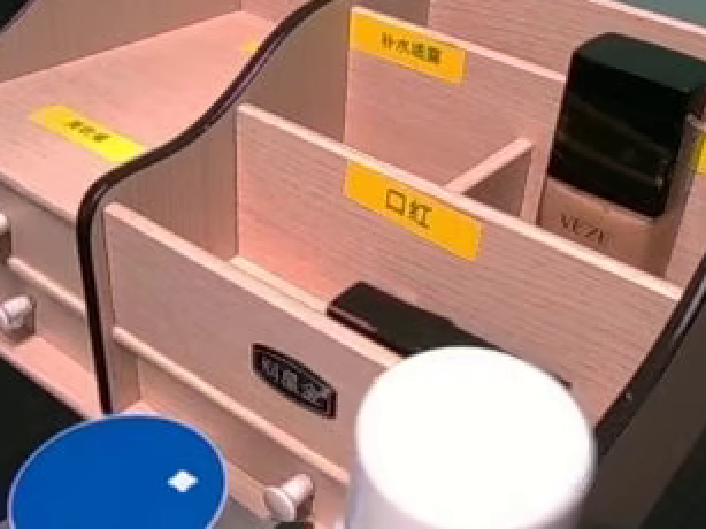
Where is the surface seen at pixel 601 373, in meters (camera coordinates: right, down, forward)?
(0.070, 0.031, 0.252)

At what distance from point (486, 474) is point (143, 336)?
0.192 meters

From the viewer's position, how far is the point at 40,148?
0.317 meters

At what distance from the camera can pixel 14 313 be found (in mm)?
337

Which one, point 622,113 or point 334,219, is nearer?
point 622,113

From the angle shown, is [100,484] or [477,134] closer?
[100,484]

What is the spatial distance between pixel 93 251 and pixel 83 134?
0.065 meters

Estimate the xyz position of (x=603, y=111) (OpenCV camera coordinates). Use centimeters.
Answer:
(7.1, -4.3, 25.1)

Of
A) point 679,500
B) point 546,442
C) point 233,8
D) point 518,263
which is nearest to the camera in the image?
point 546,442

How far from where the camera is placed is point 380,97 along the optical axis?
34.1 centimetres

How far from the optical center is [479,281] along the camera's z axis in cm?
26.7

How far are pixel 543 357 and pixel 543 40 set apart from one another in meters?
0.142

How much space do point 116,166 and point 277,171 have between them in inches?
2.05

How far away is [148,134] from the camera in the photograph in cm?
33.0

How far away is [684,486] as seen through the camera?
0.310 metres

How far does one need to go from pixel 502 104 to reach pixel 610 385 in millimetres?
107

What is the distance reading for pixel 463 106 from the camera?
12.56 inches

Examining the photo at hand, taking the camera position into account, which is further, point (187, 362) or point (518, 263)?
point (187, 362)

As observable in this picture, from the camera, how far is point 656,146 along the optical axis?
246 millimetres

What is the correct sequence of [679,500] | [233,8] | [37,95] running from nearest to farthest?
[679,500] < [37,95] < [233,8]

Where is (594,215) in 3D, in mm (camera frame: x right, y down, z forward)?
(72, -15, 267)

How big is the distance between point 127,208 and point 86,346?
0.067 meters

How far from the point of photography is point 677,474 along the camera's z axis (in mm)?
314
